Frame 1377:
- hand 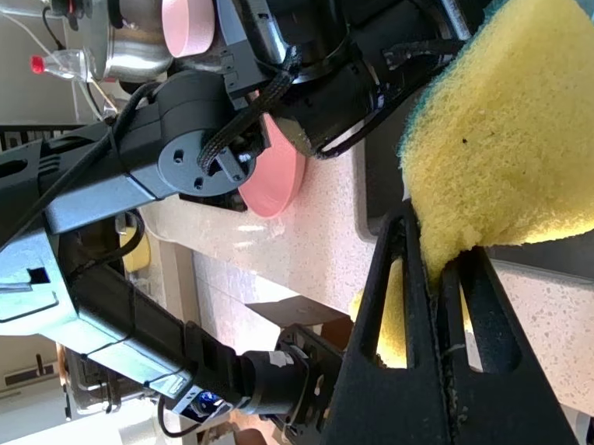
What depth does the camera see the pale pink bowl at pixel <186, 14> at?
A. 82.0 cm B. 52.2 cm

A

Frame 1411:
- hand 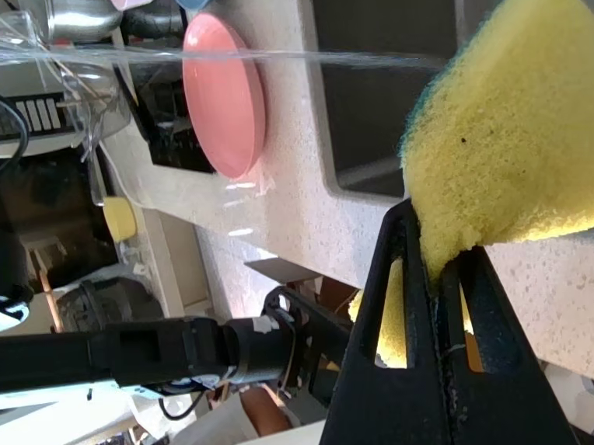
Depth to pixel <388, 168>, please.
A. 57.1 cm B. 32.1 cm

A

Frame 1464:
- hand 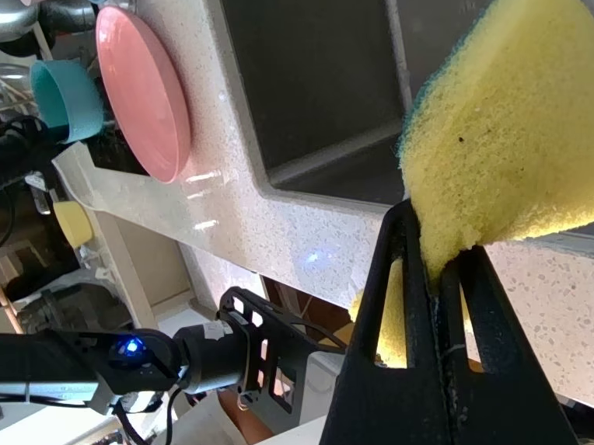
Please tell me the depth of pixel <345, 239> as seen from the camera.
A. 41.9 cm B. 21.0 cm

A

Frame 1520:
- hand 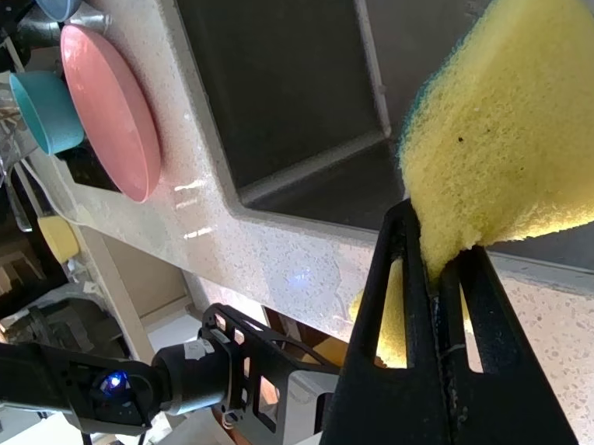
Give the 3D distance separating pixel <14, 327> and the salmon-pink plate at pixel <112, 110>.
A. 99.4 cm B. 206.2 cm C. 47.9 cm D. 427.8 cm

A

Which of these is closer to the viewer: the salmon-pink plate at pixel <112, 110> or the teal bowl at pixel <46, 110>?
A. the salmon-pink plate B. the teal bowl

A

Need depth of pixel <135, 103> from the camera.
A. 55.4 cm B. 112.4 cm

A

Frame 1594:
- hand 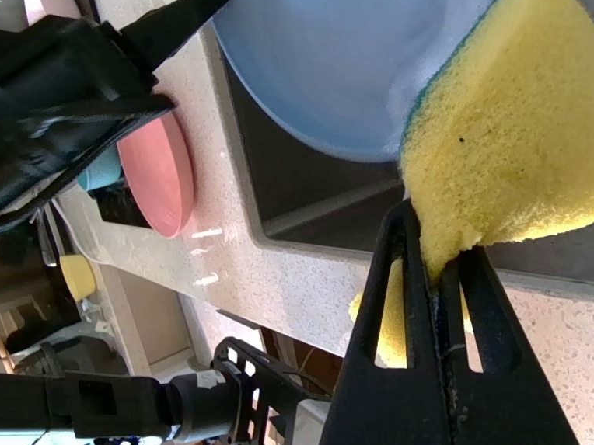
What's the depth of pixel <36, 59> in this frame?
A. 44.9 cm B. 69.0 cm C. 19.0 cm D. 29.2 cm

D

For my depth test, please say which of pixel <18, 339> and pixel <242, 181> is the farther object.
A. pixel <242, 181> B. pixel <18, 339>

B

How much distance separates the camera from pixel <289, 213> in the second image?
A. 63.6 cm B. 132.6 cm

A

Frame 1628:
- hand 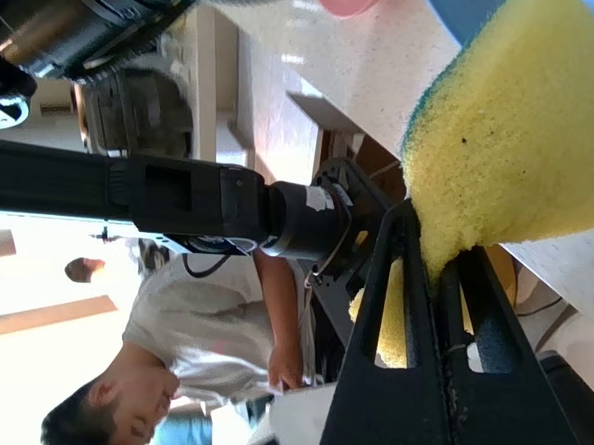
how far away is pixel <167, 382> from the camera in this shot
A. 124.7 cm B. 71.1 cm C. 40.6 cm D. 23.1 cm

A

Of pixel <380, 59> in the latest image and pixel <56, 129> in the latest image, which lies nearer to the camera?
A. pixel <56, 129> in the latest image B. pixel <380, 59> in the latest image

B

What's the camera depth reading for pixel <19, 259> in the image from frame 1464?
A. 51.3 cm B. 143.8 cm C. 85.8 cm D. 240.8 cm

B

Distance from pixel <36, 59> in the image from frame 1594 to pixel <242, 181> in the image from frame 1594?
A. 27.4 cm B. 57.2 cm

A

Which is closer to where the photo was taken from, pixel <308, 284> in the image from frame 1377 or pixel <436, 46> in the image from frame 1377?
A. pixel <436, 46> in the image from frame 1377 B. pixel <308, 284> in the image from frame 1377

A

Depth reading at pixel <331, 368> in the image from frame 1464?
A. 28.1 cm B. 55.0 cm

B

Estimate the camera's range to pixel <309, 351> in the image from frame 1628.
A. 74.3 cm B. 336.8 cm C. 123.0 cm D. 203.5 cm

C

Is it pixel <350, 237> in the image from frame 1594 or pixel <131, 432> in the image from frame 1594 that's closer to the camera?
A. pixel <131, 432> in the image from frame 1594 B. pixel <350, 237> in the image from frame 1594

B

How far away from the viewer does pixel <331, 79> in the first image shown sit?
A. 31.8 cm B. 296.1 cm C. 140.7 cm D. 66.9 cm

A

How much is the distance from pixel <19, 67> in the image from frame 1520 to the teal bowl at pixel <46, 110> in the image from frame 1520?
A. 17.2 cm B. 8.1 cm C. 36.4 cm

C

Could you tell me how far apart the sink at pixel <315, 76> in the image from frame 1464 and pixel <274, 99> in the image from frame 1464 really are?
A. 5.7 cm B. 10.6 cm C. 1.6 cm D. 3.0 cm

A

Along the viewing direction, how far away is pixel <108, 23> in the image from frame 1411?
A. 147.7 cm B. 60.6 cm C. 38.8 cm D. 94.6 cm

D

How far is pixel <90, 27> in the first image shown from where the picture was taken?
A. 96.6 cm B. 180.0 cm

A

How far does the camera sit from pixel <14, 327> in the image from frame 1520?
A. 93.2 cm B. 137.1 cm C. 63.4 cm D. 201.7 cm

B

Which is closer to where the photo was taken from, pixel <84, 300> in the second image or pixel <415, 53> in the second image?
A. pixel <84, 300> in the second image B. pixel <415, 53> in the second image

B

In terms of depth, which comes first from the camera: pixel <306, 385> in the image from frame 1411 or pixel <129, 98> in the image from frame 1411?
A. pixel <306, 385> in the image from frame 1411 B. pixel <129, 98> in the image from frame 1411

A

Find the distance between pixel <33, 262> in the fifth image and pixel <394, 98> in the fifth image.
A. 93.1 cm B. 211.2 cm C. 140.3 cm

C

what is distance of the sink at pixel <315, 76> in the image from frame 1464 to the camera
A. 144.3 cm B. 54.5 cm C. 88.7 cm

B

